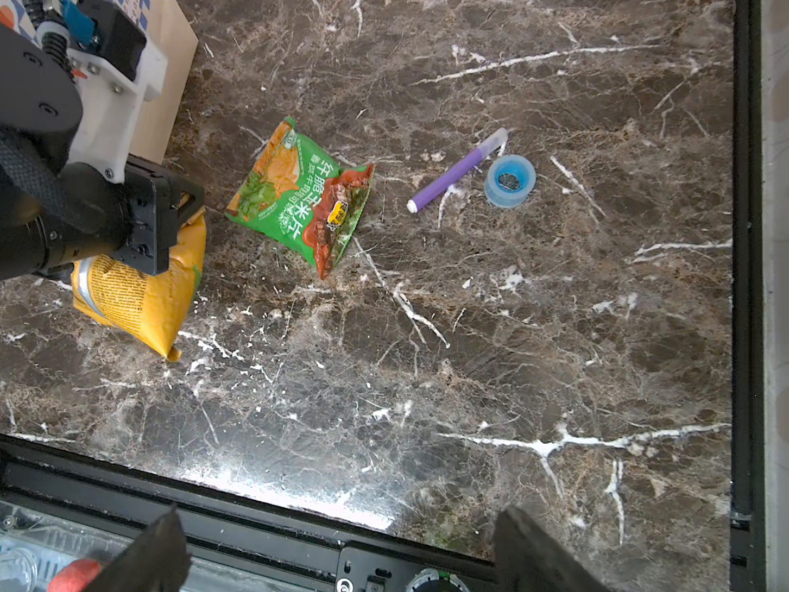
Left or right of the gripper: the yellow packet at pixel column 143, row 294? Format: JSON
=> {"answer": "left"}
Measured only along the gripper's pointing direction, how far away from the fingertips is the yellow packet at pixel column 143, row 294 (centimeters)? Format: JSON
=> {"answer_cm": 20.5}
